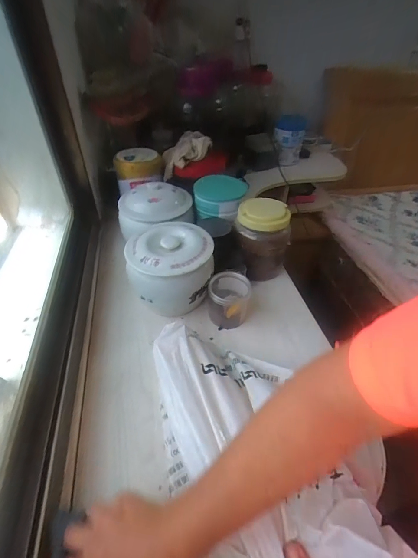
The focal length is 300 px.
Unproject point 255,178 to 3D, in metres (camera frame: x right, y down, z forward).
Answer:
(0.173, -0.377, 1.124)

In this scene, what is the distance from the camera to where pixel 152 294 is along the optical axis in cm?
57.4

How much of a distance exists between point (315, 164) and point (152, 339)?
1026 mm

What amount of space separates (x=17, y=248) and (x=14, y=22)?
46.0 cm

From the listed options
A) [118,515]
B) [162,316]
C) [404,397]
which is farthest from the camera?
[162,316]

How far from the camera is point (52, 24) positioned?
0.743 metres

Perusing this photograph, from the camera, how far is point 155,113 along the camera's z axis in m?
0.937

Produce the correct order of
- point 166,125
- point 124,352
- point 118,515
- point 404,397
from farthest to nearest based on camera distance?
1. point 166,125
2. point 124,352
3. point 118,515
4. point 404,397

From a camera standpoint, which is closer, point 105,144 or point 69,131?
point 69,131

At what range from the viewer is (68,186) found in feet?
2.337

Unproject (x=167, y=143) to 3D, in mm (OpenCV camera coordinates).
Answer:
(-122, -394, 877)

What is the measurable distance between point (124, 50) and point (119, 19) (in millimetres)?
73

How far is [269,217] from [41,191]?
1.876 ft

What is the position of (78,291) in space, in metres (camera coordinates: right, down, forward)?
(-0.263, 0.025, 0.605)

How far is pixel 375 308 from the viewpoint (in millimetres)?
1092

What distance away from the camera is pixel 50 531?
350mm

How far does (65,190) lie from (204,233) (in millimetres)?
361

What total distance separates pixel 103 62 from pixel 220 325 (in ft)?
2.800

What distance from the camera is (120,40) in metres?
0.791

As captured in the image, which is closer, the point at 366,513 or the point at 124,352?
the point at 366,513

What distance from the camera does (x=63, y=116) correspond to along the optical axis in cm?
64.4

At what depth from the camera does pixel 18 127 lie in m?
0.644
